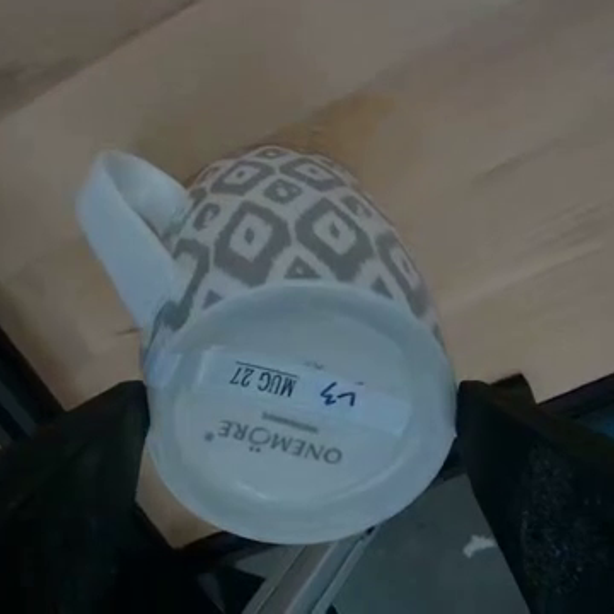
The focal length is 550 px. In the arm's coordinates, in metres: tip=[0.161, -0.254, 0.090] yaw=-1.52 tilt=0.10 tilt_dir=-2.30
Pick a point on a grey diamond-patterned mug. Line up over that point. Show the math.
Grey diamond-patterned mug: at (294, 324)
Where the gripper would land: (307, 408)
Error right in the image ≈ -0.004 m
Error up in the image ≈ 0.019 m
Image right, in the arm's axes = (cos(yaw), sin(yaw)) = (cos(-1.52), sin(-1.52)) = (0.051, -0.999)
Image up, in the arm's axes = (-sin(yaw), cos(yaw)) = (0.999, 0.051)
Move = error right × image right + error up × image up = -0.004 × (0.051, -0.999) + 0.019 × (0.999, 0.051) = (0.019, 0.005) m
Target = tip + move = (0.161, -0.254) + (0.019, 0.005) = (0.180, -0.249) m
Length of the move = √(0.019² + 0.005²) = 0.01965 m
Lined up already (within 0.02 m)? 0.01965 < 0.02, so yes
